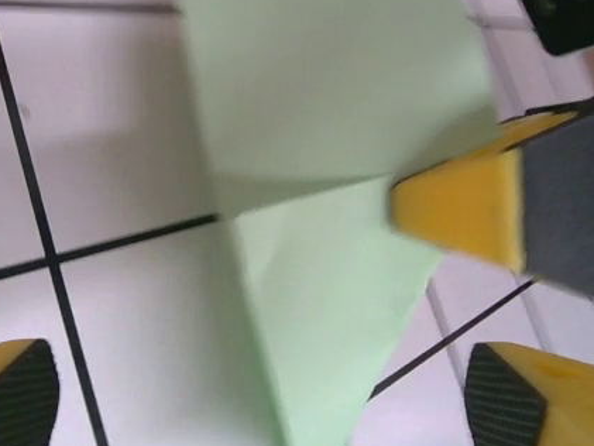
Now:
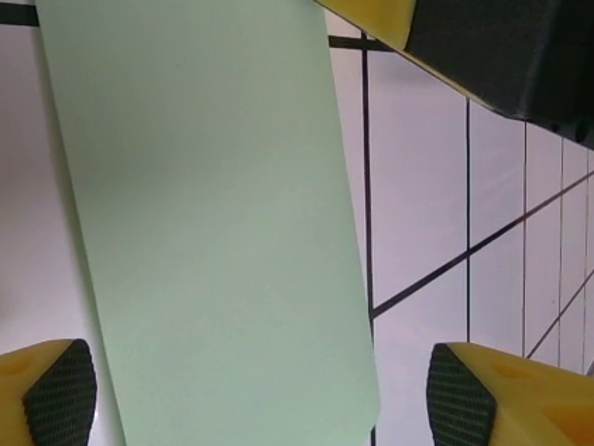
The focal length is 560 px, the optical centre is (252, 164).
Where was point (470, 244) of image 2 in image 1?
[448, 331]
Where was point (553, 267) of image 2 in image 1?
[593, 326]
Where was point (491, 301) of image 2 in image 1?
hidden
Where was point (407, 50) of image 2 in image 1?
moved
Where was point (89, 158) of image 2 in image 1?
hidden
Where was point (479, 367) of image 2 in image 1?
on the gripper
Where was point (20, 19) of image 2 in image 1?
out of view
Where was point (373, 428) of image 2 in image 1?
out of view
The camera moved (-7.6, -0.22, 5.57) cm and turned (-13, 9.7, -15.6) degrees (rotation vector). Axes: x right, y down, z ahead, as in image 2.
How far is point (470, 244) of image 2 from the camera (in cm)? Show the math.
Same point in image 1: (448, 331)
Lens distortion: small
Corrected for the turn = (448, 331) rotated by (13, -9.7, 15.6) degrees = (310, 227)
Shift in x = 310 - 470 = -160 px
Pixels from centre = 310 - 252 = 58 px
Depth = (focal length · move right - pixels from centre · move ahead) / shift = (560 · (-7.6) - 58 · 5.57) / (-160) = (-4256 - 323.06) / (-160) = -4579.06 / (-160) = 28.6 cm
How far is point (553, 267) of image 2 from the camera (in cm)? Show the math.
Same point in image 1: (593, 326)
Lens distortion: small
Corrected for the turn = (593, 326) rotated by (13, -9.7, 15.6) degrees = (430, 251)
Shift in x = 430 - 553 = -123 px
Pixels from centre = 430 - 252 = 178 px
Depth = (focal length · move right - pixels from centre · move ahead) / shift = (560 · (-7.6) - 178 · 5.57) / (-123) = (-4256 - 991.46) / (-123) = -5247.46 / (-123) = 42.7 cm
